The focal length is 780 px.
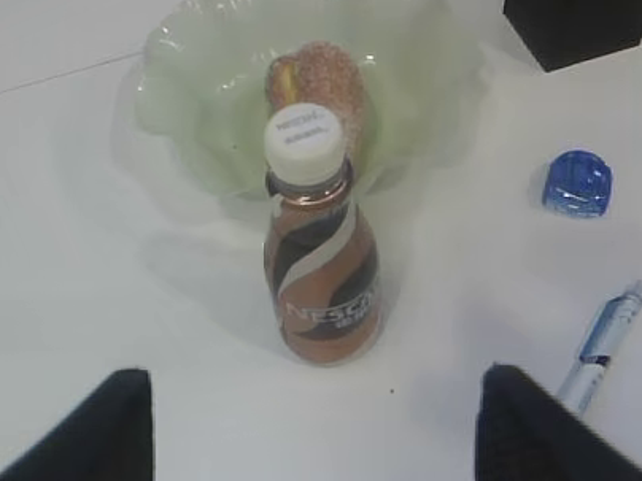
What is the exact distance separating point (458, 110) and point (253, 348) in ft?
0.610

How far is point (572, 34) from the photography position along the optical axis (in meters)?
0.515

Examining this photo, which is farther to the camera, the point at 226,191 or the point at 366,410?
the point at 226,191

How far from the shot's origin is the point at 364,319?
1.298 ft

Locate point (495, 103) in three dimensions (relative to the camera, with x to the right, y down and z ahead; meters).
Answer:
(0.117, -0.092, 0.527)

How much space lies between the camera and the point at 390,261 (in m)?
0.462

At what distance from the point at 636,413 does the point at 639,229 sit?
115mm

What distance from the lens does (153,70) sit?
49.8 cm

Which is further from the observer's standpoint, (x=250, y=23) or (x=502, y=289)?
(x=250, y=23)

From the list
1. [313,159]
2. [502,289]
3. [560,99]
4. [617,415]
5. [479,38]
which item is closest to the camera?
[313,159]

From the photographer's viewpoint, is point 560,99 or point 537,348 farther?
point 560,99

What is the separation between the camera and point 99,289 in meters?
0.466

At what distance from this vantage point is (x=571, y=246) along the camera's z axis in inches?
18.04

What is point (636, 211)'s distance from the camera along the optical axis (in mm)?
469

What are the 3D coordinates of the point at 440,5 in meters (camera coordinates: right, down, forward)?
(0.078, -0.154, 0.509)

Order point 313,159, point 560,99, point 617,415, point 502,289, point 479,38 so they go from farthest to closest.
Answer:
1. point 479,38
2. point 560,99
3. point 502,289
4. point 617,415
5. point 313,159

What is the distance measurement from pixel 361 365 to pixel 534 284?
109 mm

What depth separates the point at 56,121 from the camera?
54.9 centimetres

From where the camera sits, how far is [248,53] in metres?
0.549

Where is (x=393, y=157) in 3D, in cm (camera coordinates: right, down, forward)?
(4.4, -5.1, 47.7)

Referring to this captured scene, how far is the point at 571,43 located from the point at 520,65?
1.46 inches

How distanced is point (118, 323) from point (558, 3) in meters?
0.335

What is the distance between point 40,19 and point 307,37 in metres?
0.223
